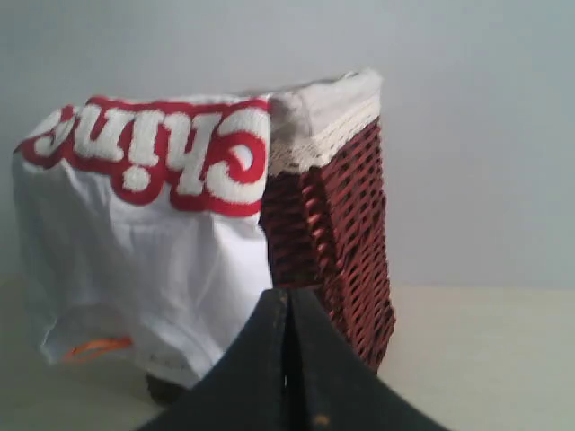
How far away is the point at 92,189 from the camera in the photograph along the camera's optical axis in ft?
1.115

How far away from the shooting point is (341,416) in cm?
6.4

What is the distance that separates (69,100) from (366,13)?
53.9cm

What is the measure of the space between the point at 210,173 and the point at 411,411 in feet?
0.845

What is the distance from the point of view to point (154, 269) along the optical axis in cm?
33.0

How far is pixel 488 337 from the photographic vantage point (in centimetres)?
57.9

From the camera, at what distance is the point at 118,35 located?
71.5 centimetres

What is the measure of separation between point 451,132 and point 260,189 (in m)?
0.391

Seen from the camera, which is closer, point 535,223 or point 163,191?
point 163,191

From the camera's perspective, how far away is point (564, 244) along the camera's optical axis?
62.1 cm

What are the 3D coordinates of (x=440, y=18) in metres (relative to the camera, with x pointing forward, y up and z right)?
(0.562, 0.227, 0.195)

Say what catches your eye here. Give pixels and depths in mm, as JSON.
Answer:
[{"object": "T-shirt", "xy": [145, 233], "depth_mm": 327}]

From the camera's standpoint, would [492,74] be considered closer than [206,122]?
No

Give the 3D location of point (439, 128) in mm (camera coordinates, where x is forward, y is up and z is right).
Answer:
(613, 96, 212)

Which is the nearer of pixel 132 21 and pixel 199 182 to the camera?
pixel 199 182

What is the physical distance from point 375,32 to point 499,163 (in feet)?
0.800

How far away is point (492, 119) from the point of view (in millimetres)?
587

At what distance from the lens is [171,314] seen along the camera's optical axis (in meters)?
0.338
